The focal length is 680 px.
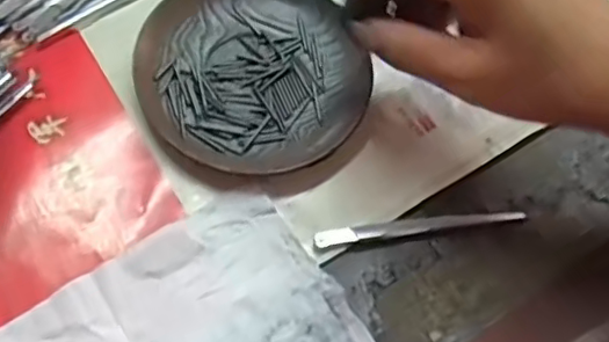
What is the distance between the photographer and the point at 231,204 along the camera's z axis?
1.065 feet

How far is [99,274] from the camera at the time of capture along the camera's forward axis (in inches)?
11.93

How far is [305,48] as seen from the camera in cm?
36.1

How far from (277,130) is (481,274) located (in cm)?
11.9

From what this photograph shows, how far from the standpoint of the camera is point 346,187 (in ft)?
1.11

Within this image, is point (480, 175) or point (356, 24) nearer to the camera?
point (356, 24)

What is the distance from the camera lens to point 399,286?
0.33 metres

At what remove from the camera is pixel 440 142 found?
354 millimetres

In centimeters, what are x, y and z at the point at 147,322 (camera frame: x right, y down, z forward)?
(-6.8, 6.6, 29.5)

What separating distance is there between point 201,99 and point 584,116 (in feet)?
0.57

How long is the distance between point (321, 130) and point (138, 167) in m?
0.09

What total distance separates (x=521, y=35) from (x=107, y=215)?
19.5 cm

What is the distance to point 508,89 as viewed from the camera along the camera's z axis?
10.51 inches

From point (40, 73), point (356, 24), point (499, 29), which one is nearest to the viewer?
point (499, 29)

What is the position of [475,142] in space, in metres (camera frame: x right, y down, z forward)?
(0.086, -0.015, 0.354)

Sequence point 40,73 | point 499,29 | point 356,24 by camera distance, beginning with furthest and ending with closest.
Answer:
point 40,73
point 356,24
point 499,29

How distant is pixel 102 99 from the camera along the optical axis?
1.119 ft

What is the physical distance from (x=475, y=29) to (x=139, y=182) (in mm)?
168

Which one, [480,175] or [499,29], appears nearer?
[499,29]

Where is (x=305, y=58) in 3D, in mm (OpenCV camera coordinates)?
(1, -59, 359)

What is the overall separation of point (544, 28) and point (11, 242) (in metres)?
0.24

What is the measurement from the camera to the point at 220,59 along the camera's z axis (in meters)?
0.35

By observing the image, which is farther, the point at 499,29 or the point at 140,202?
the point at 140,202
